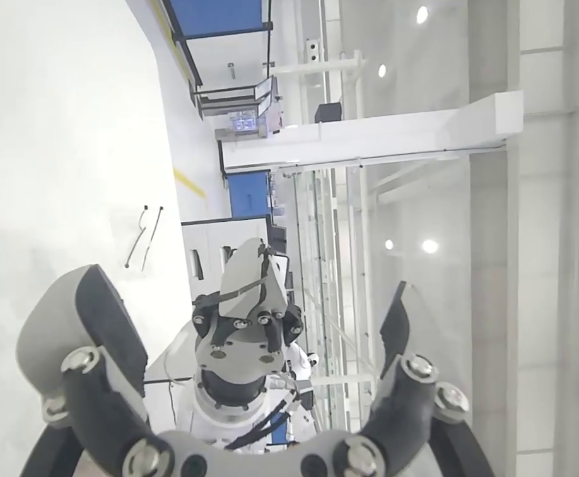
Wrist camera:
Query: Estimate the camera's range to the spot at x=446, y=243. [metres] Leave out the unit.
Result: 3.29
Query: Farther one, the spot at x=123, y=144 or the spot at x=502, y=174?
Result: spot at x=502, y=174
Query: Is the spot at x=432, y=11 in excess of 5 meters from the lens? True or false?
Result: False
